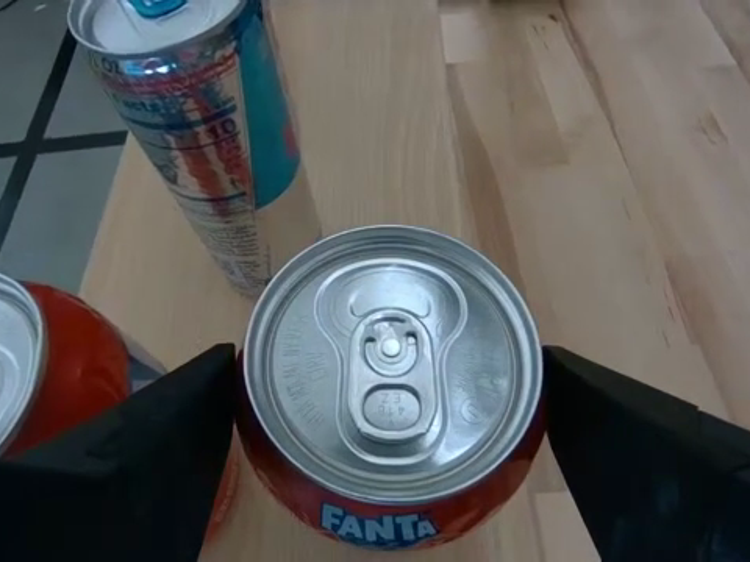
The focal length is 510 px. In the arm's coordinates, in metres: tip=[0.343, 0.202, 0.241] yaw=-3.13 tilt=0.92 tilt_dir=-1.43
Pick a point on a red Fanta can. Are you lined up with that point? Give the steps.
Red Fanta can: at (389, 389)
Spot straight below the gripper: (401, 374)
Gap right in the image ≈ -0.001 m
Gap up in the image ≈ -0.010 m
Image right, in the arm's axes = (cos(yaw), sin(yaw)) = (cos(-3.13), sin(-3.13)) = (-1.000, -0.012)
Image up, in the arm's axes = (-sin(yaw), cos(yaw)) = (0.012, -1.000)
Move = gap right * image right + gap up * image up = -0.001 * (-1.000, -0.012) + (-0.010) * (0.012, -1.000) = (0.001, 0.010) m
New position = tip + move = (0.343, 0.202) + (0.001, 0.010) = (0.344, 0.212) m
Distance to move = sqrt(0.001^2 + 0.010^2) = 0.010 m
Lined up (within 0.02 m)? 0.010 < 0.02, so yes
